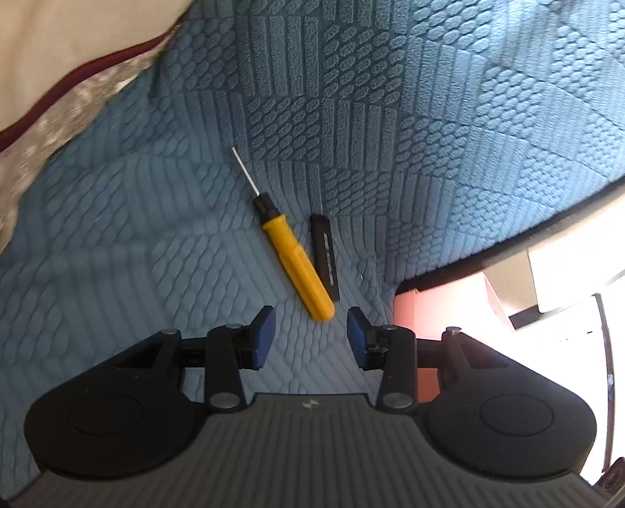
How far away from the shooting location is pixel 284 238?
0.744ft

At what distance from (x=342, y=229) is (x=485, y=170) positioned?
15.3cm

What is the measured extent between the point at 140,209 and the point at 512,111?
0.278 m

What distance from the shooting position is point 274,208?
0.744 feet

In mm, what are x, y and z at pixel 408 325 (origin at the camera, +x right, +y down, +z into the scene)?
(113, 93, 320)

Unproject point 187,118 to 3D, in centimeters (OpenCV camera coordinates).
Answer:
(-9.3, -9.4, 19.2)

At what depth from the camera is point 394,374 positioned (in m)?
0.070

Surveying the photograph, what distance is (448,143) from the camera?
21.4 cm

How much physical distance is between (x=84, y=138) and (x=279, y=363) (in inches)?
7.89

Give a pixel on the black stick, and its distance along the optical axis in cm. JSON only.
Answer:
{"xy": [324, 256], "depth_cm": 26.7}

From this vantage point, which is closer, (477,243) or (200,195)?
(200,195)

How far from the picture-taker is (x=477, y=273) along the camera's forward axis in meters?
0.291

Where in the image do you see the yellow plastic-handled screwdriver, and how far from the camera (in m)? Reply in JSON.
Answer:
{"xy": [297, 263], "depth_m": 0.227}

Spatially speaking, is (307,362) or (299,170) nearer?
(307,362)

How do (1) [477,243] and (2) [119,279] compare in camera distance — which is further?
(1) [477,243]

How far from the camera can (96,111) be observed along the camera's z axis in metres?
0.132

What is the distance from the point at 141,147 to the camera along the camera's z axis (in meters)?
0.163

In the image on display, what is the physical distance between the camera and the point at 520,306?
0.479m

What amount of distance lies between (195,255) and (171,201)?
0.128 ft
